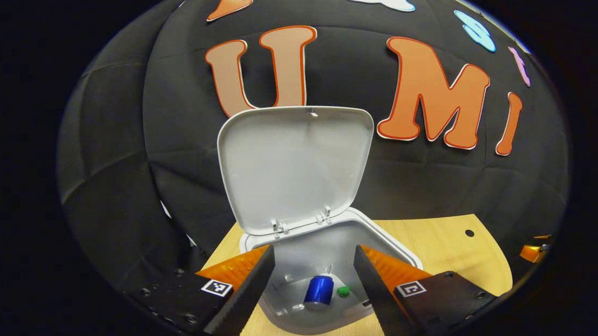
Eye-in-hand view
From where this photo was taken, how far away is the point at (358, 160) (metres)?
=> 0.275
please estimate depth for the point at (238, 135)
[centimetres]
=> 17.8
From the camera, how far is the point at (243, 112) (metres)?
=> 0.166
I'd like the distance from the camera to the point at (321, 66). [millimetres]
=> 338
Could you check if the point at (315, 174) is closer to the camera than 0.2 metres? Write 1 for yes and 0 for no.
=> 0
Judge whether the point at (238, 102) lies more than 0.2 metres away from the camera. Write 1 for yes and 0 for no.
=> 1
